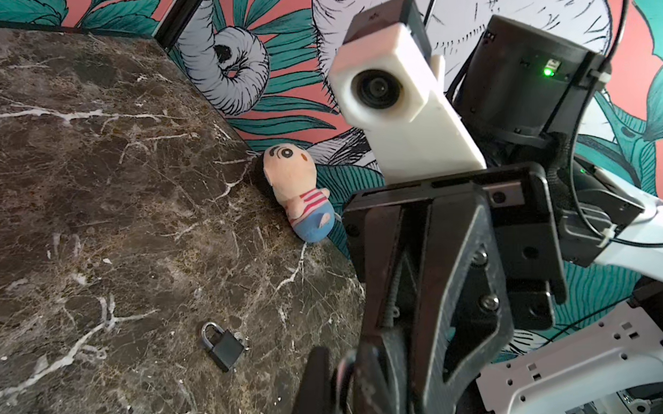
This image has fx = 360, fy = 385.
<question>How far from the black padlock at (225, 347) is the spot at (176, 377)?
1. 6 cm
2. 3 cm</question>
<answer>1.</answer>
<question>distance from camera to the black padlock at (225, 347)?
1. 5 cm
2. 10 cm
3. 42 cm
4. 20 cm</question>
<answer>3.</answer>
<question>need distance the spot at (290, 368) to the spot at (639, 101)
1. 287 cm
2. 65 cm
3. 604 cm
4. 136 cm</question>
<answer>2.</answer>
<question>how far away is the spot at (573, 360) from the spot at (127, 36)
1. 171 cm
2. 364 cm
3. 80 cm</question>
<answer>3.</answer>
<question>Which is closest to the camera between the spot at (194, 165) and the spot at (176, 377)?
1. the spot at (176, 377)
2. the spot at (194, 165)</question>
<answer>1.</answer>
